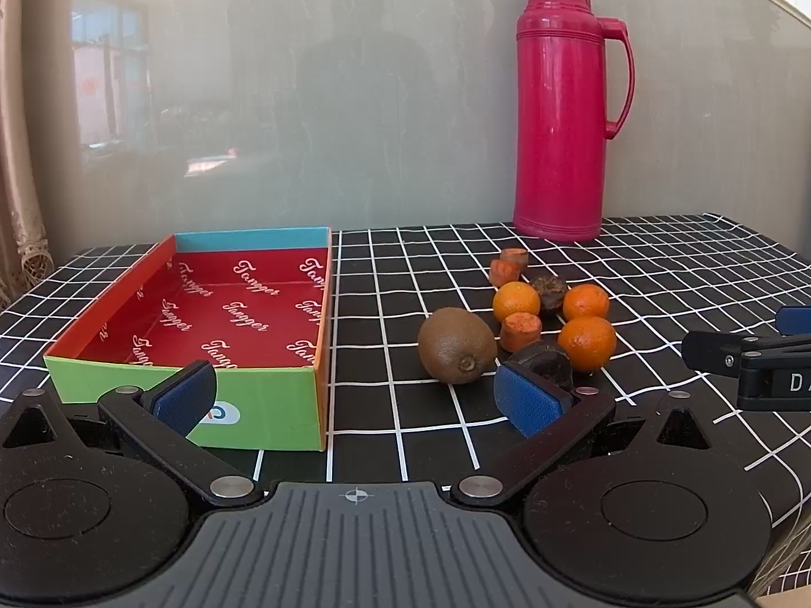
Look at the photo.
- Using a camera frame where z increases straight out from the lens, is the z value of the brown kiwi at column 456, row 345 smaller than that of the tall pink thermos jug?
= yes
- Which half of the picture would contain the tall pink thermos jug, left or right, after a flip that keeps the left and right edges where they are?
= right
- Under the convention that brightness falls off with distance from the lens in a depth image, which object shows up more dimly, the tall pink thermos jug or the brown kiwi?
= the tall pink thermos jug
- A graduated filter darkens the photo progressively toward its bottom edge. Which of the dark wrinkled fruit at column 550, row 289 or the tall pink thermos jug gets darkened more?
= the dark wrinkled fruit
